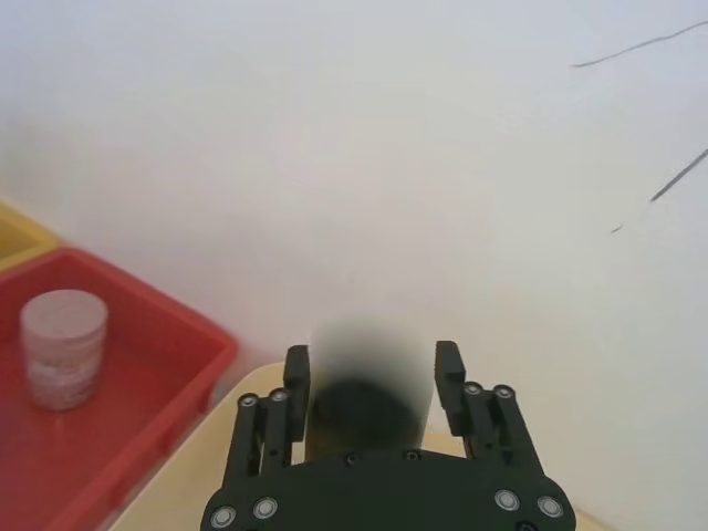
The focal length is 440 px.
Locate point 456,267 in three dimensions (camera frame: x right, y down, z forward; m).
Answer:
(0.065, 0.001, 0.281)

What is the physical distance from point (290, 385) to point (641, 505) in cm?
30.5

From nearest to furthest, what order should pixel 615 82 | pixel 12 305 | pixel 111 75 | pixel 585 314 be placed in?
pixel 615 82 → pixel 585 314 → pixel 111 75 → pixel 12 305

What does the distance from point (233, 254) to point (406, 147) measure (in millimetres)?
157

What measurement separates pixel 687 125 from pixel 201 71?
27.4 cm

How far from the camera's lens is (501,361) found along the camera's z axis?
0.990 feet

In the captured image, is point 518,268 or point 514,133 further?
point 518,268

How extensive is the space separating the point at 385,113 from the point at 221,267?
6.91 inches

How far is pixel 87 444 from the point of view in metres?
0.31

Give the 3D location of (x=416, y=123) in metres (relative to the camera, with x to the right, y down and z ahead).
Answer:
(0.035, -0.082, 0.250)

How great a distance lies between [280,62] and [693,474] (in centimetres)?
37.6

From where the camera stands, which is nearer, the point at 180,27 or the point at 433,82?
the point at 433,82

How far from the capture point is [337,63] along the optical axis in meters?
0.25

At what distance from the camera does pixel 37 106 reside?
327mm

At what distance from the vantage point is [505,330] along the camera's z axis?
0.29 metres

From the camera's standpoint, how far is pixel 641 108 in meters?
0.21

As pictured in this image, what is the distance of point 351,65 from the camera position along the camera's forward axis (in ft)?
0.81

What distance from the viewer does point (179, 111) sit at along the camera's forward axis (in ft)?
0.96

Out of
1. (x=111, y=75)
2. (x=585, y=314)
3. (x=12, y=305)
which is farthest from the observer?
(x=12, y=305)

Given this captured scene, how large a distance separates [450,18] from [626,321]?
0.666ft

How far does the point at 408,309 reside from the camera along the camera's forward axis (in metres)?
0.31

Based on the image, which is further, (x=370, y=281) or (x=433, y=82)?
(x=370, y=281)

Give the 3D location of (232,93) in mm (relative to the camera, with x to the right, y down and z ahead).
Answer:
(-79, -110, 277)
